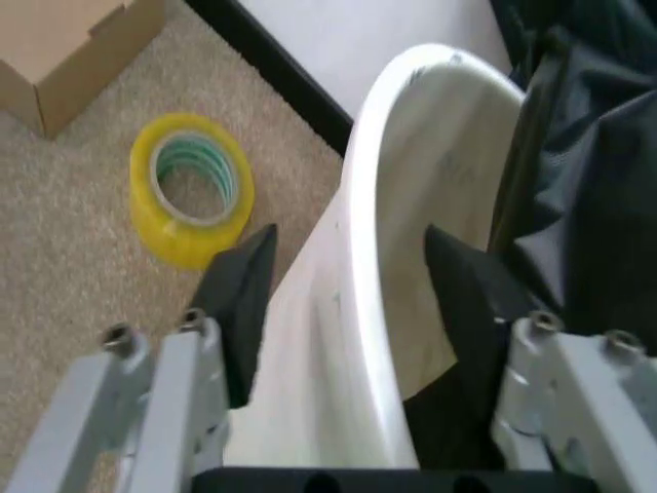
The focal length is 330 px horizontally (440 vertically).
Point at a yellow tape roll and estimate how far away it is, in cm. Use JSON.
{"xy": [179, 138], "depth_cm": 36.7}
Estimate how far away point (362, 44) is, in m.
0.442
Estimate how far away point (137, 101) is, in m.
0.400
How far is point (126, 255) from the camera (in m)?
0.335
